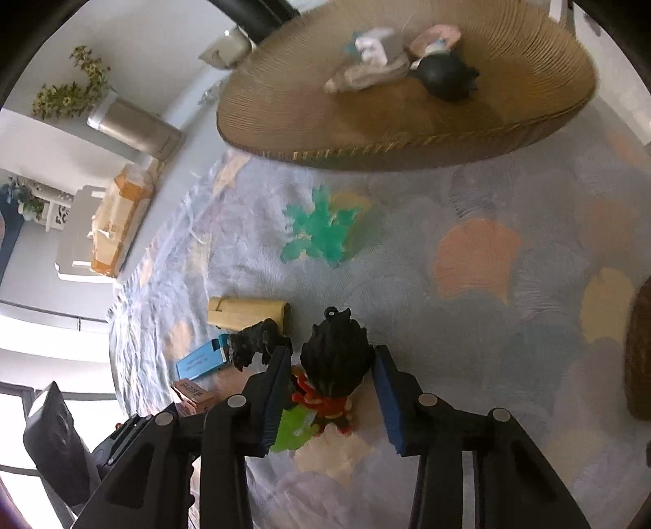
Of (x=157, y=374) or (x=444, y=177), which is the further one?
(x=157, y=374)

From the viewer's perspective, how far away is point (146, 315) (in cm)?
26.5

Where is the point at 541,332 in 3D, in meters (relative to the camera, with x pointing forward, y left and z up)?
(0.090, -0.106, -0.022)

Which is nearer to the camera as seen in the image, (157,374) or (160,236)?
(157,374)

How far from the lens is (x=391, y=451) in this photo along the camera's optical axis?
0.376 feet

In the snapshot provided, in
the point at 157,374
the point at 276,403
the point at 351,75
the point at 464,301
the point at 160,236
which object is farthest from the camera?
the point at 160,236

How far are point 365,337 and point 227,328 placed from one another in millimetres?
111

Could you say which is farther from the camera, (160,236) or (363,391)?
(160,236)

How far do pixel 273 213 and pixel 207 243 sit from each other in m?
0.084

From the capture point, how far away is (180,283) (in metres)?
0.232

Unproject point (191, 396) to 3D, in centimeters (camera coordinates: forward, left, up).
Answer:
(15.4, 10.1, -8.0)

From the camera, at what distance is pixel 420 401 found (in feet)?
0.237

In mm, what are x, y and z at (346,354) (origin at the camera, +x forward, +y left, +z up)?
(111, -8, -30)

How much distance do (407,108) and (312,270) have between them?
0.140 meters

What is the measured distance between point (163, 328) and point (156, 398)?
0.092 metres

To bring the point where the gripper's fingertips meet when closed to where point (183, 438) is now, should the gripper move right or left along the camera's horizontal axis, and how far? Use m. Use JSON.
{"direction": "left", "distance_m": 0.045}

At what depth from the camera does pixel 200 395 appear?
0.521ft

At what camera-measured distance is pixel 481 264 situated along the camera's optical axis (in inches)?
4.37

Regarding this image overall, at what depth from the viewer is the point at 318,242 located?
0.473 ft

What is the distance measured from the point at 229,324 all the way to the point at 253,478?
12.8cm

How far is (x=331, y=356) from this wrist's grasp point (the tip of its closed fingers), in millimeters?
19

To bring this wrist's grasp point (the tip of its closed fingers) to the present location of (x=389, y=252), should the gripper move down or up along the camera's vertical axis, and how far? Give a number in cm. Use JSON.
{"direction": "up", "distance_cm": 5.7}

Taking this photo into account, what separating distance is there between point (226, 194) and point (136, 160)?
69.7 centimetres

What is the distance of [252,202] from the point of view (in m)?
0.198

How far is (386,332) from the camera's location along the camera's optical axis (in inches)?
5.11

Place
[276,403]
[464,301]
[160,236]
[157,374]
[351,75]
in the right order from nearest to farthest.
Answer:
1. [276,403]
2. [464,301]
3. [351,75]
4. [157,374]
5. [160,236]

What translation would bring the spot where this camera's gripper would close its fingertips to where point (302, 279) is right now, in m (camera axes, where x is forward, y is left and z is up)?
(0.031, 0.017, 0.042)
